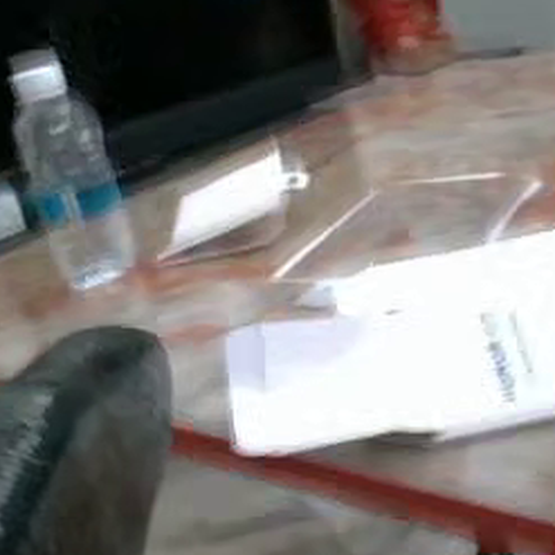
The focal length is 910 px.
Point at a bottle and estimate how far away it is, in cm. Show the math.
Pixel: (75, 194)
Endpoints: (29, 179), (106, 156)
Size in the image = √((106 - 29)² + (179 - 156)²) = 80 px
Actual size ≈ 4.8 cm
Distance = focal length × actual size / size in the image = 910 × 4.8 / 80 = 54.6 cm
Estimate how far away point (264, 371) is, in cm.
32.4
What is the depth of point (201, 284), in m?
0.52
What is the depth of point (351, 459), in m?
0.31
